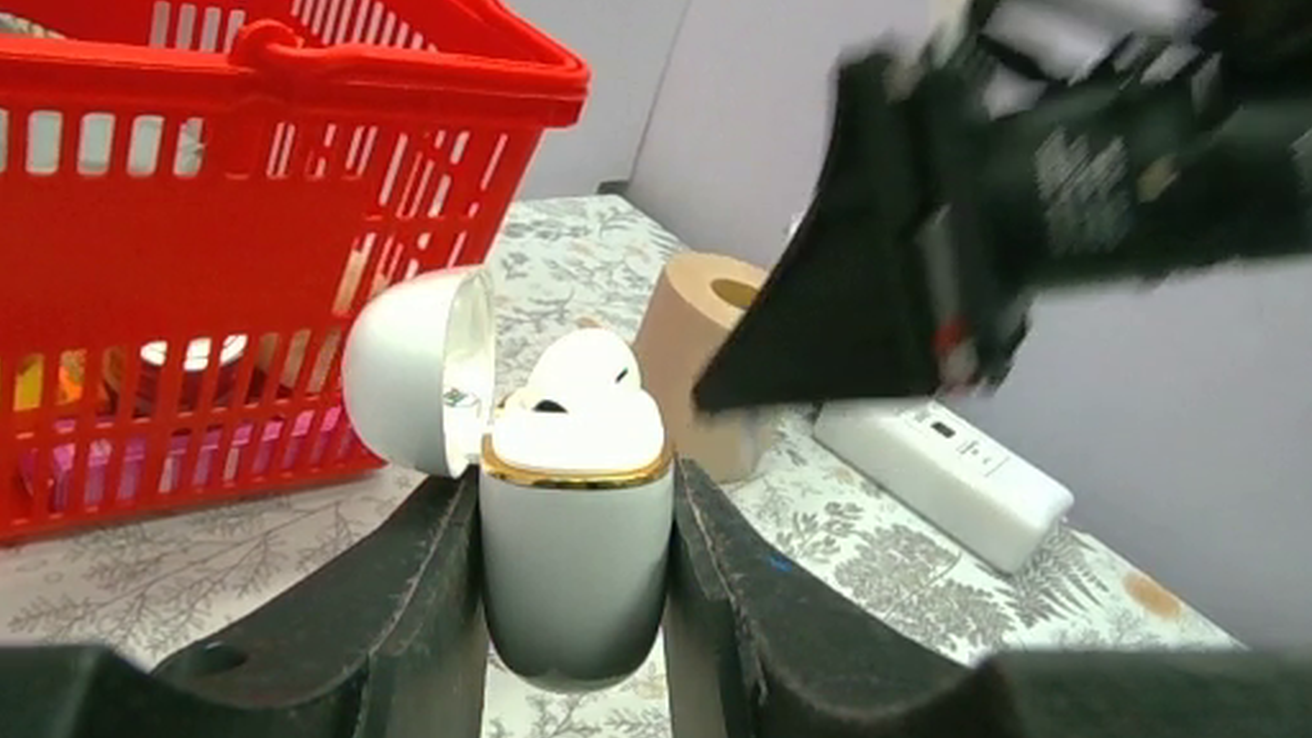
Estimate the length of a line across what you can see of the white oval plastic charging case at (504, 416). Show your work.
Physical span ≈ 5.1 cm
Opposite edges: (416, 280), (651, 644)
Apparent span = √((651 - 416)² + (644 - 280)²) = 433 px
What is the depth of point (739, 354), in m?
0.324
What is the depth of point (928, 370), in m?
0.279
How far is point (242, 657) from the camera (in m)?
0.076
